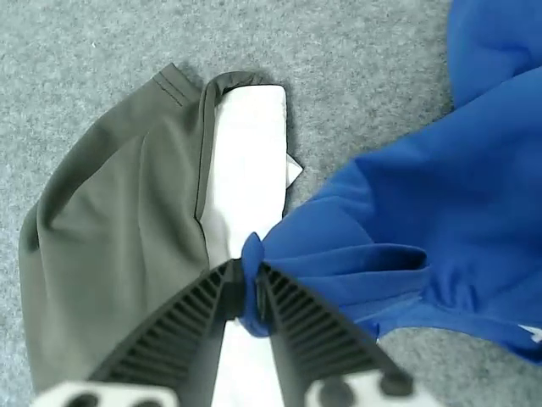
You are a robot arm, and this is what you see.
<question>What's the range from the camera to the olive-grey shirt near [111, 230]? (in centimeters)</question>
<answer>~24.7 centimeters</answer>
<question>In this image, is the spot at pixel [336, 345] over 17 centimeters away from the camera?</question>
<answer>No</answer>
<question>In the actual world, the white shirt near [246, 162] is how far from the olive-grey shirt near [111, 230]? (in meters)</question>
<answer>~0.098 meters</answer>
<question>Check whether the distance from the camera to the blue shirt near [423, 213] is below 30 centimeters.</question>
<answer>Yes</answer>
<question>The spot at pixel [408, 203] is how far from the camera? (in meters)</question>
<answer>~0.213 meters</answer>
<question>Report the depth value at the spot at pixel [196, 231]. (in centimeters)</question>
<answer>~23.7 centimeters</answer>
